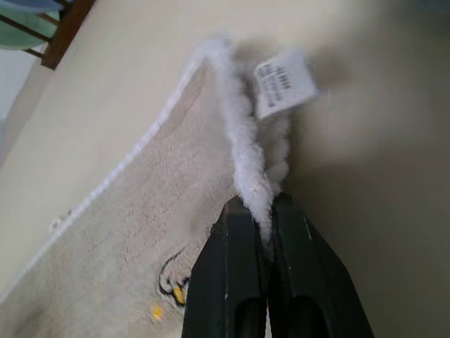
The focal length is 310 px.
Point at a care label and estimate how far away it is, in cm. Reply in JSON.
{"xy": [284, 83], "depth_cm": 9.6}
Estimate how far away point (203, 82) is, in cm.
13.0
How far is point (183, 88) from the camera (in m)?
0.135
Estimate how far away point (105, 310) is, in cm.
15.0
